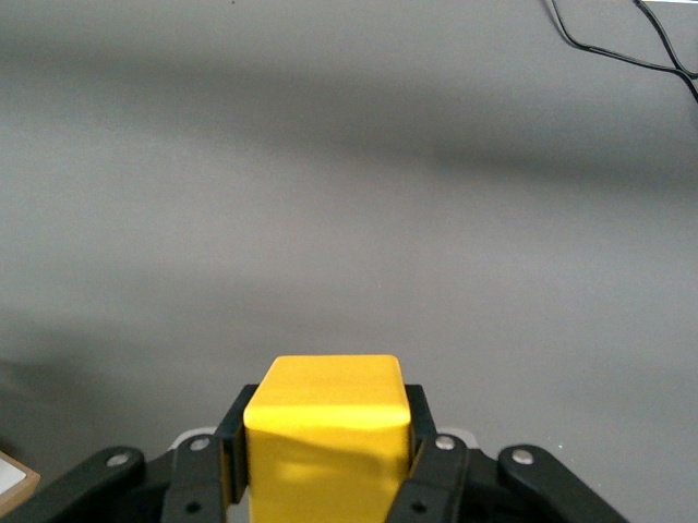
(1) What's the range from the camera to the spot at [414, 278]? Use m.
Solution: 0.503 m.
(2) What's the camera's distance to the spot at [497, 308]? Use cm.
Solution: About 49.8 cm from the camera.
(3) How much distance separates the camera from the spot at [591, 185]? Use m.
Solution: 0.472 m.
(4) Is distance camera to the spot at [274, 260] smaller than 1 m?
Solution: Yes
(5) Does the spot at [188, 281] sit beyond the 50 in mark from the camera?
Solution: No
